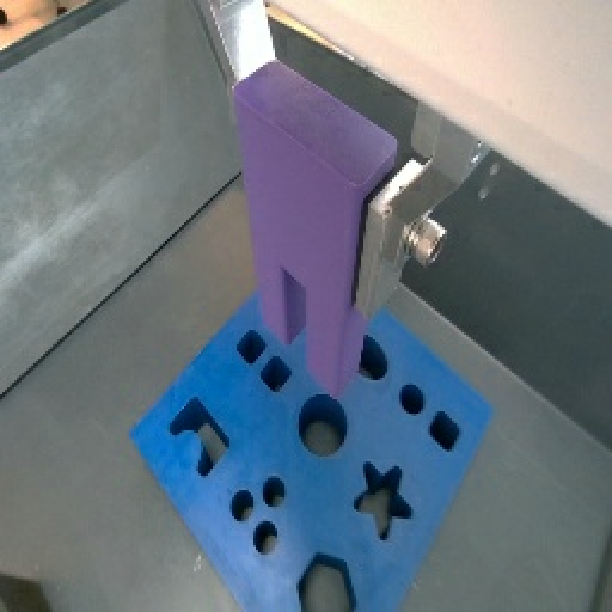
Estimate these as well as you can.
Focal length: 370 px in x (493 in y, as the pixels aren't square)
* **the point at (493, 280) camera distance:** 14.8 inches.
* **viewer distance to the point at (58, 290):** 16.4 inches.
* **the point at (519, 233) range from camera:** 13.5 inches.
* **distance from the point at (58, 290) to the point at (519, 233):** 19.0 inches.
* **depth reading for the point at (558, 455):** 14.1 inches.
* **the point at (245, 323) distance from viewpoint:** 14.5 inches.
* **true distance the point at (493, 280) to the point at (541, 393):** 4.1 inches.
